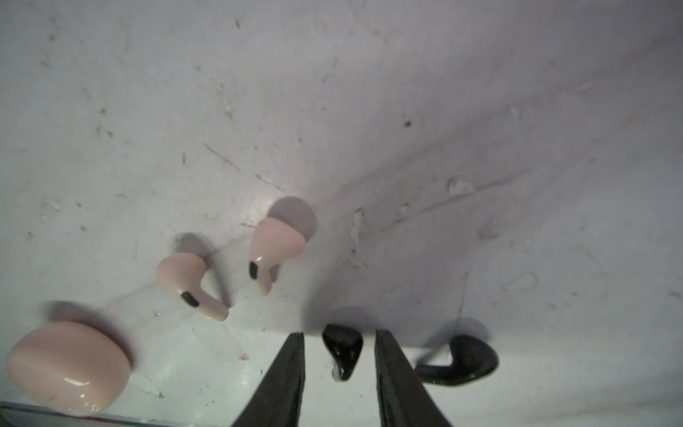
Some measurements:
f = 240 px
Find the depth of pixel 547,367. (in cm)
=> About 9.4 cm from the camera.
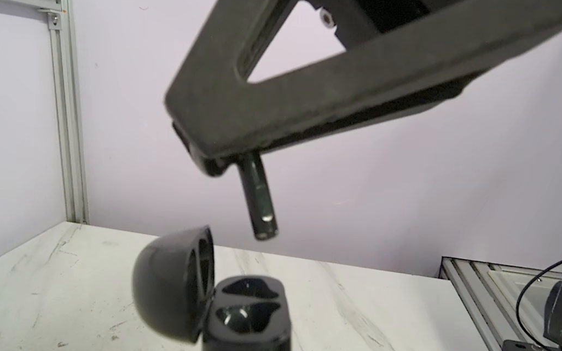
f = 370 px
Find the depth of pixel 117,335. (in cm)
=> About 42.5 cm from the camera.
